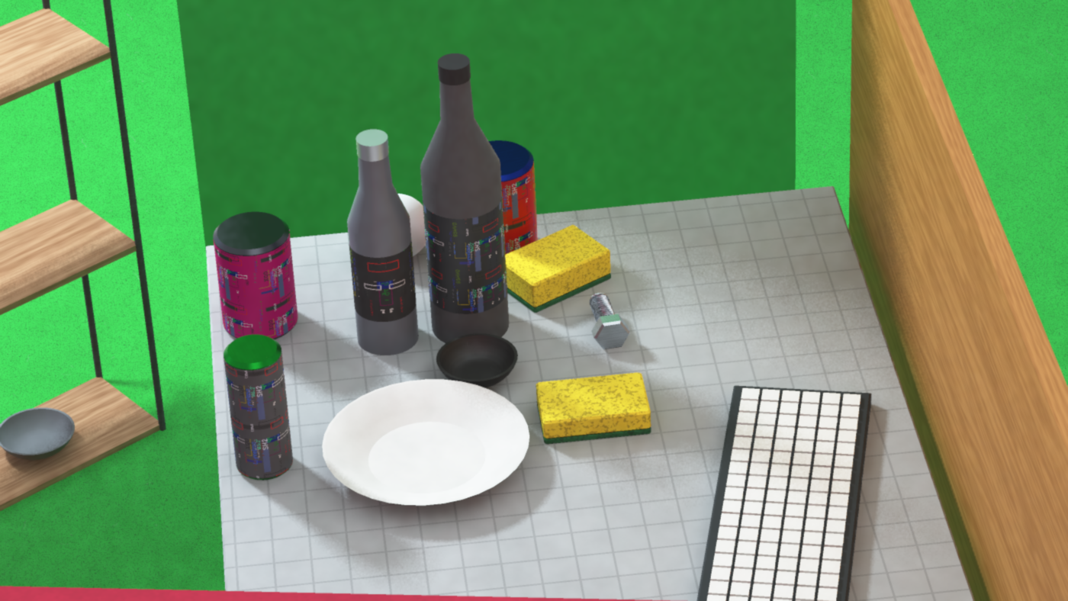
**Tell me the distance from the viewpoint to the bottle located at 463,216.
[1] 1.48 m
[2] 3.20 m
[3] 0.69 m**
[2] 3.20 m

**the depth at the sponge located at 593,408?
[1] 6.66 m
[2] 29.66 m
[3] 3.16 m
[4] 14.06 m**
[3] 3.16 m

**What depth would a depth sensor at the camera report for the bolt located at 607,323?
[1] 1.82 m
[2] 3.26 m**
[2] 3.26 m

**How far does the camera sit from the can located at 255,275?
[1] 3.26 m
[2] 2.11 m
[3] 5.05 m
[4] 1.36 m**
[1] 3.26 m

**Which is nearer to the camera, would you say: the surface at 212,190 or the surface at 849,50?
[1] the surface at 849,50
[2] the surface at 212,190**
[2] the surface at 212,190

**distance from camera to the surface at 809,326?
[1] 5.42 m
[2] 3.30 m
[3] 2.00 m
[4] 8.92 m**
[2] 3.30 m

**Which of the two, the surface at 401,53 or the surface at 757,464, is further from the camera?
[1] the surface at 401,53
[2] the surface at 757,464**
[1] the surface at 401,53

**Give me the depth of the surface at 382,306.
[1] 9.24 m
[2] 3.25 m
[3] 5.48 m**
[2] 3.25 m

